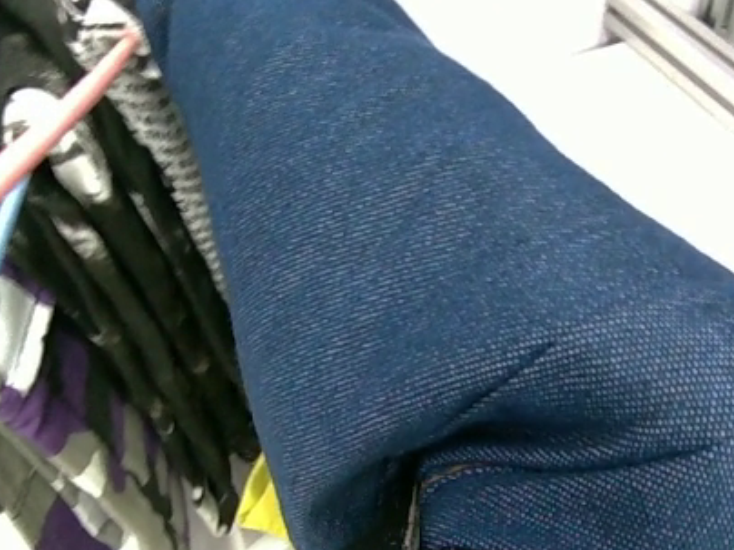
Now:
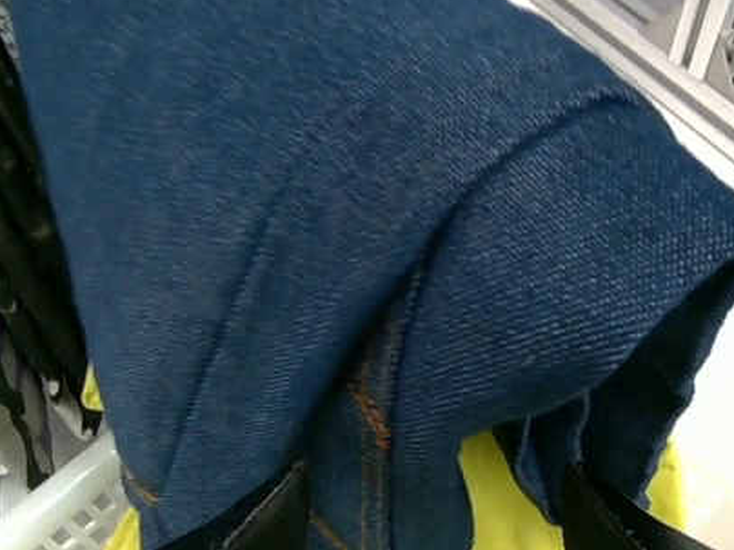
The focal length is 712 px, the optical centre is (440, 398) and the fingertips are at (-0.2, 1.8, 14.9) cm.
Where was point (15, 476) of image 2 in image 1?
out of view
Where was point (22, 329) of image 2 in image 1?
[175, 445]
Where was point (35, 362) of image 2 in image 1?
[181, 469]
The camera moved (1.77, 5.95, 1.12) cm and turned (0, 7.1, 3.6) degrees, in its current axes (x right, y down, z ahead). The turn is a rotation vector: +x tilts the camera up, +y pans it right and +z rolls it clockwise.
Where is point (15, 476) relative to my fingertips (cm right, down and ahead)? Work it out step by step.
Match in image 1: out of view, so can't triangulate
Depth by eye ~ 30.3 cm
Right of the camera ~ -18.3 cm
Down from the camera ~ 3.4 cm
Offset = (right, down, depth) - fingertips = (-18.3, 3.4, 30.3) - (-0.2, 1.8, 14.9) = (-18.1, 1.6, 15.4) cm
Between the fingers? no
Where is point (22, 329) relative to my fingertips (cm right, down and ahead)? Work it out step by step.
Match in image 1: (175, 445)
Lens distortion: small
Corrected for the turn = (175, 445) rotated by (0, -7.1, -3.6) degrees = (73, 468)
Disparity in y = 468 - 329 = 139 px
Pixels from centre = 468 - 398 = 70 px
Depth = (focal length * move down - pixels from centre * move ahead) / disparity = (712 * 5.95 - 70 * 1.12) / 139 = (4236.4 - 78.4) / 139 = 4158 / 139 = 29.9 cm
Right of the camera = (x - centre x) * depth / focal length = (22 - 440) * 29.9 / 712 = -17.6 cm
Down from the camera = (y - centre y) * depth / focal length = (329 - 398) * 29.9 / 712 = -2.9 cm
Offset = (right, down, depth) - fingertips = (-17.6, -2.9, 29.9) - (-0.2, 1.8, 14.9) = (-17.4, -4.7, 15.0) cm
Between the fingers? no
